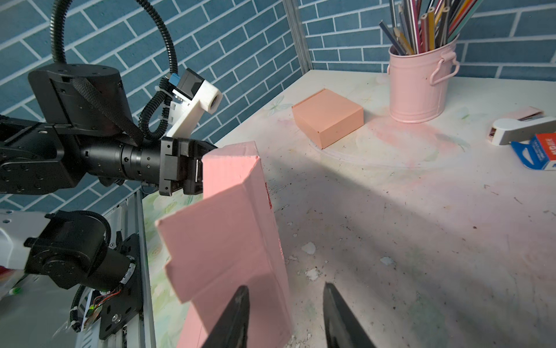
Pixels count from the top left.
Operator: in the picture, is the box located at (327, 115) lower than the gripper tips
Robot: no
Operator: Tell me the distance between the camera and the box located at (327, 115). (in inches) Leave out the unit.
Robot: 16.7
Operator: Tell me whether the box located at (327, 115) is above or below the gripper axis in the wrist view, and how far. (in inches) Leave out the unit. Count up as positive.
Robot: 0.7
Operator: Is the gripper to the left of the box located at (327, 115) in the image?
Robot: yes
